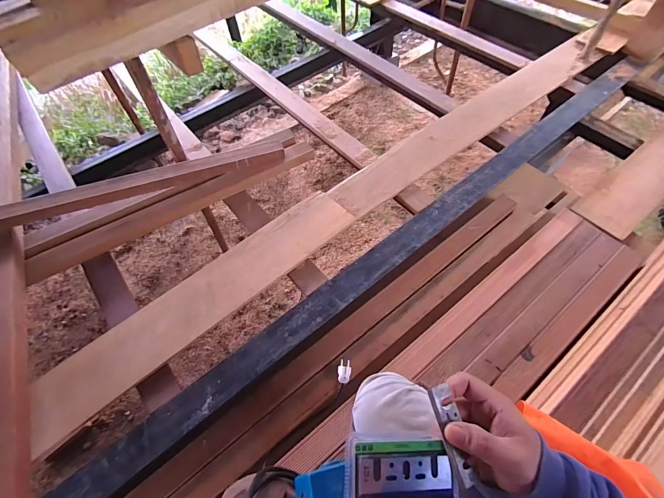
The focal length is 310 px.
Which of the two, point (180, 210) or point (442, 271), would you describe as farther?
point (180, 210)

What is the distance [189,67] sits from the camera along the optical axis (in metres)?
0.702

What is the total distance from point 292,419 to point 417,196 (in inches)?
31.88

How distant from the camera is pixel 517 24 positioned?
6.201 feet

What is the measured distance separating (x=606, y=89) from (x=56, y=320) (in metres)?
3.291

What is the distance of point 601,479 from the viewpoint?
28.1 cm

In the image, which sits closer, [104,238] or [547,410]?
[547,410]

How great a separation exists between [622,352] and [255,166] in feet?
3.973

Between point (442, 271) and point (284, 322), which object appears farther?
point (442, 271)

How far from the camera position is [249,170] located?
1.172 metres

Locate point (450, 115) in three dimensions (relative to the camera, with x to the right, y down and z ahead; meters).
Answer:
(0.496, -0.559, 1.311)

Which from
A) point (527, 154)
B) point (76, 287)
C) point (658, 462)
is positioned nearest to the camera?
point (658, 462)

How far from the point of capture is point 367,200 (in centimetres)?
111.6

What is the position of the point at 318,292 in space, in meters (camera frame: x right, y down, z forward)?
(-0.040, 0.133, 0.961)

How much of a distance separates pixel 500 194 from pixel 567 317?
1.599 feet

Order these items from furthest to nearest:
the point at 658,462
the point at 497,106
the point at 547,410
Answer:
the point at 497,106 > the point at 547,410 > the point at 658,462

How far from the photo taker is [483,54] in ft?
5.552

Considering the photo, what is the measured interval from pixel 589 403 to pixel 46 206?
5.355ft

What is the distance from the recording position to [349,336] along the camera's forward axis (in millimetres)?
930

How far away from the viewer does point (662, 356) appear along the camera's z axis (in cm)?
69.0

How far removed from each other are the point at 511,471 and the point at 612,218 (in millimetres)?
1255

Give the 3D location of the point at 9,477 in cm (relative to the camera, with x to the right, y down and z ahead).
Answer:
(-70.3, 49.8, 68.5)

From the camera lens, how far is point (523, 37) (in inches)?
75.38
